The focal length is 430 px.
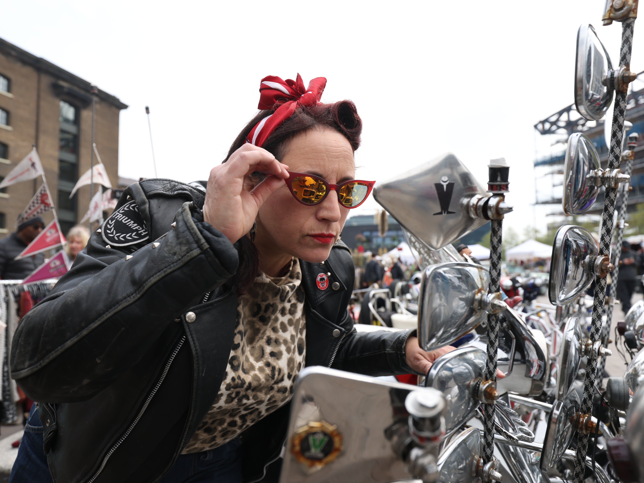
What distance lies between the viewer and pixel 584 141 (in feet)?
3.40

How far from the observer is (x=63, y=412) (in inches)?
46.0

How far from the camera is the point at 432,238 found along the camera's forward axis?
951 mm

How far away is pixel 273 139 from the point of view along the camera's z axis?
4.22 ft

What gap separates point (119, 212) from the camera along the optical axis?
121 cm

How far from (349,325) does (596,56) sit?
1146mm

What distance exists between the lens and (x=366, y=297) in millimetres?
5173

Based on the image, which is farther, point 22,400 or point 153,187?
point 22,400

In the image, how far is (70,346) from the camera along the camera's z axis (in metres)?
0.89

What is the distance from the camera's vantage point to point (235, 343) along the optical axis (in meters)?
1.29

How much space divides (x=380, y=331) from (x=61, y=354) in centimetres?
101

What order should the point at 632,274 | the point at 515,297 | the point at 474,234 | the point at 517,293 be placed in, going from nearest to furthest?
the point at 515,297 → the point at 517,293 → the point at 632,274 → the point at 474,234

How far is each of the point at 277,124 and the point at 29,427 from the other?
125 cm

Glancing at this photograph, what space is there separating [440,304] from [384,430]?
0.95ft

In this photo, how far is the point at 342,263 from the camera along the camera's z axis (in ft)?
5.58

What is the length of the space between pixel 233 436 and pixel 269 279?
1.80 feet

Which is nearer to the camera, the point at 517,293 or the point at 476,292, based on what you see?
the point at 476,292

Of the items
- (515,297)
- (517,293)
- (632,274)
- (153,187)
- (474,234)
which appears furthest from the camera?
(474,234)

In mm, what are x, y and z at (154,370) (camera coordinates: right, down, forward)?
(-433, 334, 1107)

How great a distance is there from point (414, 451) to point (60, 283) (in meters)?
0.91

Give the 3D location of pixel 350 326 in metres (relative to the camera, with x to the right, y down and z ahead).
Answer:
(0.11, 0.33, 1.68)

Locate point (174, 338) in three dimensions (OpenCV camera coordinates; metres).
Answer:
(-0.38, 0.25, 1.11)

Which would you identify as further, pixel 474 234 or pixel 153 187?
pixel 474 234
